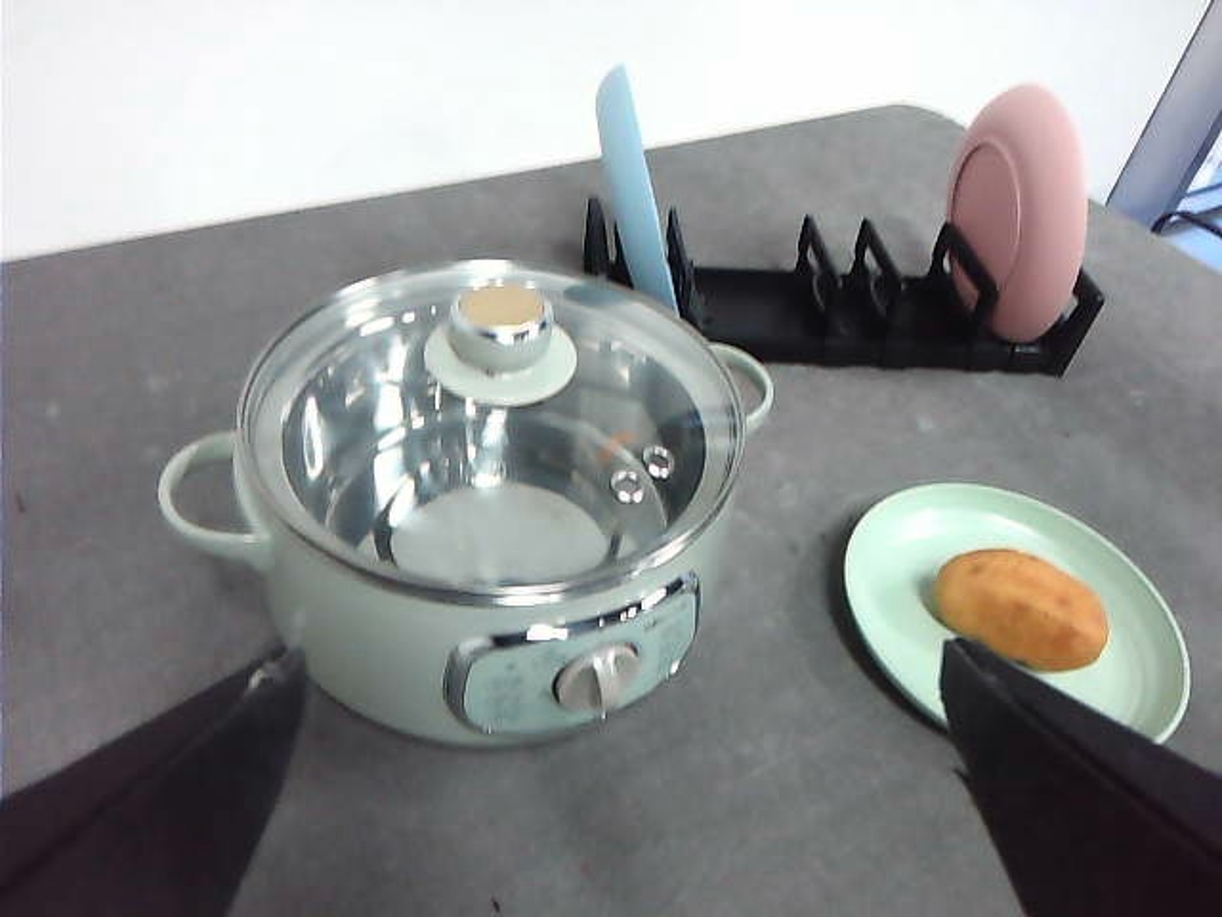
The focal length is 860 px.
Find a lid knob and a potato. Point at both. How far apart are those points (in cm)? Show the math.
Lid knob: at (499, 323), depth ≈ 38.2 cm
Potato: at (1007, 600), depth ≈ 49.4 cm
Difference across the image ≈ 30.5 cm
Depth difference = 49.4 - 38.2 = 11.2 cm
Total distance = sqrt(difference across the image^2 + depth difference^2) = sqrt(30.5^2 + 11.2^2) = 32.5 cm
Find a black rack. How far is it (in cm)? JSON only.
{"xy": [812, 314], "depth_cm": 74.6}
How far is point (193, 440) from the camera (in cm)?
58.1
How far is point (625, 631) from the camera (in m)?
0.37
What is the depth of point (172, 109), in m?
0.70
